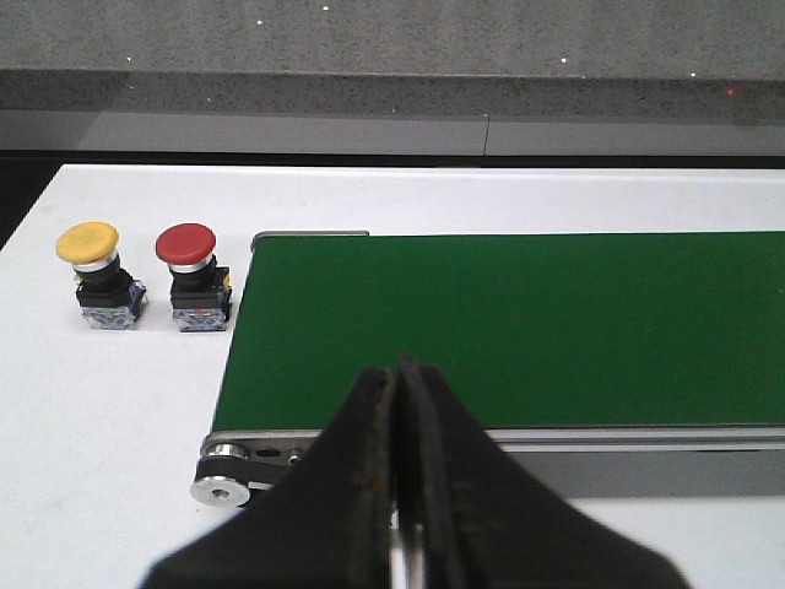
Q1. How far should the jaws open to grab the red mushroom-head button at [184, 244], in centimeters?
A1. It's about 4 cm across.

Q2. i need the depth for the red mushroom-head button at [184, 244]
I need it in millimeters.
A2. Somewhere near 395 mm.

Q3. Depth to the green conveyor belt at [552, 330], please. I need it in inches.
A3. Maybe 14 in.

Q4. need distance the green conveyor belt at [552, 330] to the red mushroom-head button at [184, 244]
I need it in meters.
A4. That's roughly 0.24 m.

